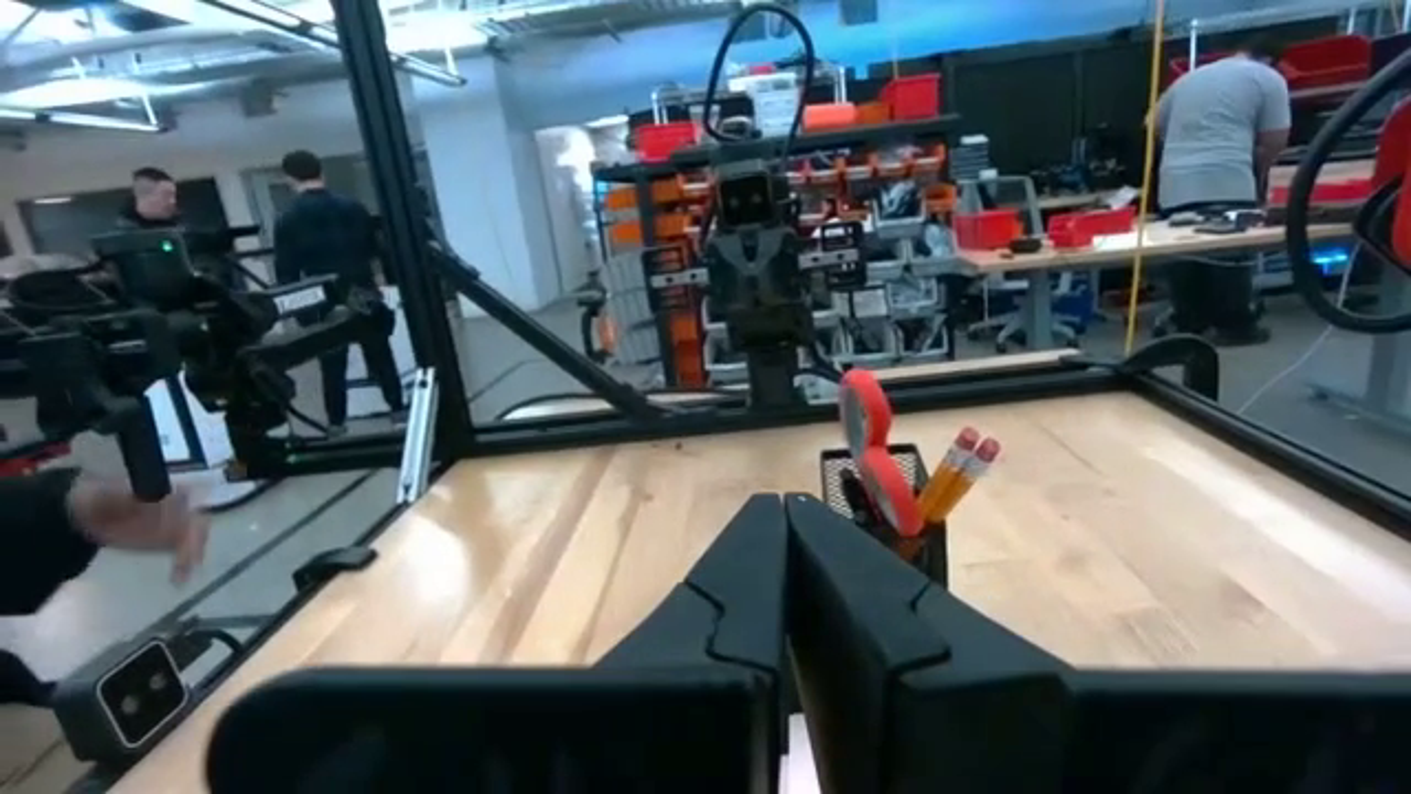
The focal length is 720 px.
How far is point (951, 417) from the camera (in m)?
0.705
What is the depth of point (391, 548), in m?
0.586
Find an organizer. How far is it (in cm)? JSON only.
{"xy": [933, 550], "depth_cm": 30.7}
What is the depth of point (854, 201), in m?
2.130
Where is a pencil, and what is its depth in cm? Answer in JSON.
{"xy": [966, 440], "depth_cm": 26.4}
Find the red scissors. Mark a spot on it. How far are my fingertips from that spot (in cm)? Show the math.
Where the fingertips would meet: at (779, 518), depth ≈ 10.9 cm
Red scissors: at (865, 406), depth ≈ 28.5 cm
Ahead = object depth - fingertip depth = 28.5 - 10.9 = 17.6 cm
Right of the fingertips ≈ 5.1 cm
Down from the fingertips ≈ -1.5 cm
Total distance = sqrt(ahead^2 + right^2 + down^2) = sqrt(17.6^2 + 5.1^2 + (-1.5)^2) = 18.4 cm
